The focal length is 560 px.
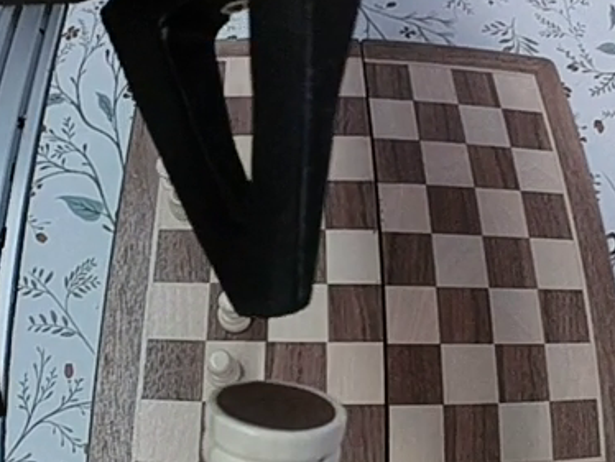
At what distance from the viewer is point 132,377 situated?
10.14 inches

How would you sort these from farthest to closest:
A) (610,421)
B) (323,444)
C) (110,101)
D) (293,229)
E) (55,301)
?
1. (110,101)
2. (55,301)
3. (610,421)
4. (293,229)
5. (323,444)

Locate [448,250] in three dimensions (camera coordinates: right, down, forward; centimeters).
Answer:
(7.6, 1.0, 29.6)

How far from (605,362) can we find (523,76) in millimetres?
195

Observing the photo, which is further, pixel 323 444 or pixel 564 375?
pixel 564 375

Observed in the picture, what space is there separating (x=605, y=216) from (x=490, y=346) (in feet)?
0.48

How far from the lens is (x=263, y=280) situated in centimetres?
9.0

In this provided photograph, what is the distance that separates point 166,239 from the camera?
292 millimetres

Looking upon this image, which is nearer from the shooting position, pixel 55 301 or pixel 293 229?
pixel 293 229

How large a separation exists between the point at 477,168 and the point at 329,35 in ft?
0.86

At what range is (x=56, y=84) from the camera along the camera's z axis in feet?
1.22

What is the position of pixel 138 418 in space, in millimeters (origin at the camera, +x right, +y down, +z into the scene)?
(-80, 89, 249)

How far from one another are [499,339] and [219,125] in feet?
0.72

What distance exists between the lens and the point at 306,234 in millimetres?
84

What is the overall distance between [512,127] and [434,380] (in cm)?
17.1

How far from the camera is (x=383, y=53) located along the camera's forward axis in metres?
0.36

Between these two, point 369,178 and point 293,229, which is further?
point 369,178

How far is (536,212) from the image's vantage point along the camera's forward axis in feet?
1.02

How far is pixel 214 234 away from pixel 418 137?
0.25m

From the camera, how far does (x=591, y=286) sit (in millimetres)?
293

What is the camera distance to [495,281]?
29.0cm

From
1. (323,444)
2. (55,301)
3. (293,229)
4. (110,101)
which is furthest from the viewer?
(110,101)

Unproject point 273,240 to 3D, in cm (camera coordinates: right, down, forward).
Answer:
(-0.5, 0.2, 8.6)
